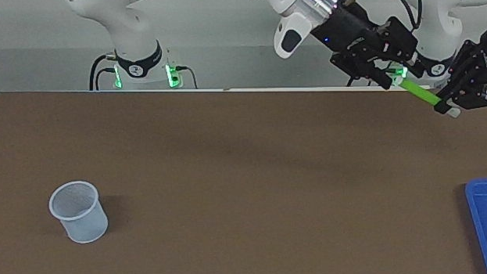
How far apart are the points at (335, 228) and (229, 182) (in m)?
0.26
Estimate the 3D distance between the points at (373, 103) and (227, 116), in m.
0.37
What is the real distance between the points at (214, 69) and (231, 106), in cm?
85.9
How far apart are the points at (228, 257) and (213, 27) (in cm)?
115.4
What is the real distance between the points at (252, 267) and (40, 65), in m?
1.50
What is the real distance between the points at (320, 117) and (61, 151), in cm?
61.9
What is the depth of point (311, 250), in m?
0.98
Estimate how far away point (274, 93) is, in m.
1.24
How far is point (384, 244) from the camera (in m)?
0.99
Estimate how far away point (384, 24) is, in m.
0.66
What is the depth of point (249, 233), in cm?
99.6
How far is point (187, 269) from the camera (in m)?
0.95
